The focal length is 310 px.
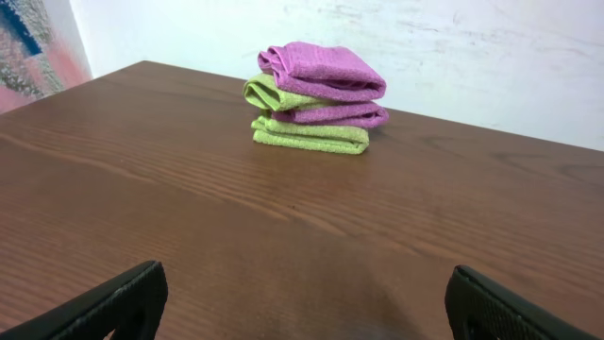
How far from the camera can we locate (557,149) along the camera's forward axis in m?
0.51

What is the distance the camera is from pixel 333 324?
0.24 meters

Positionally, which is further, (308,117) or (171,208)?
(308,117)

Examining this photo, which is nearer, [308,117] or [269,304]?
[269,304]

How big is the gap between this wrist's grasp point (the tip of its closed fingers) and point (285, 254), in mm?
196

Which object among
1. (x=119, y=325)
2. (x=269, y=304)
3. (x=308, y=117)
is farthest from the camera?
(x=308, y=117)

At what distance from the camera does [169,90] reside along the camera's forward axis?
0.56m

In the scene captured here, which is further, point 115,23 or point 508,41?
point 115,23

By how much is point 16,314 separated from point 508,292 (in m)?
0.31

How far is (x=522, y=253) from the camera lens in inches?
12.28

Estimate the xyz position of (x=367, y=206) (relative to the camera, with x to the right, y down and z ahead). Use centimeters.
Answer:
(7.2, 4.1, 35.0)

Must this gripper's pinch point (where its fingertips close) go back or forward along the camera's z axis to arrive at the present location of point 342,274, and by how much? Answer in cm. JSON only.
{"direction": "forward", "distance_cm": 17.8}

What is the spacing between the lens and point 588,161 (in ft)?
1.58

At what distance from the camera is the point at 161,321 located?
0.23 metres

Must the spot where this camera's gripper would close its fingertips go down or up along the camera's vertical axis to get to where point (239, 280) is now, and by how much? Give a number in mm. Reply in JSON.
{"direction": "down", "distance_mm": 60}

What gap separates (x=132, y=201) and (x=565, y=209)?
1.680ft

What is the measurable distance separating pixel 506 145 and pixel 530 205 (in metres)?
0.16

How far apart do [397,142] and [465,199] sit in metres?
0.14

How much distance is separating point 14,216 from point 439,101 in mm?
644

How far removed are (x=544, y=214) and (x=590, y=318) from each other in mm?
138

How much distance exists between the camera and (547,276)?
291 millimetres

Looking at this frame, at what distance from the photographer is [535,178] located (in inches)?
17.00

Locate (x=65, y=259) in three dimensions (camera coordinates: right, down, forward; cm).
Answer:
(-20.6, 7.6, 26.1)

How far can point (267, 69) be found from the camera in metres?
0.39

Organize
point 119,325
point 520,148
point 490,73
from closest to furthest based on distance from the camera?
point 119,325 → point 520,148 → point 490,73

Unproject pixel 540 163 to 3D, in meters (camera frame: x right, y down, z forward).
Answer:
(0.362, -0.010, 0.466)

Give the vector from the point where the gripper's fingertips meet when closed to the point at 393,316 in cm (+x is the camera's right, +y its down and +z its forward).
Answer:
(7.2, 8.4, 15.0)
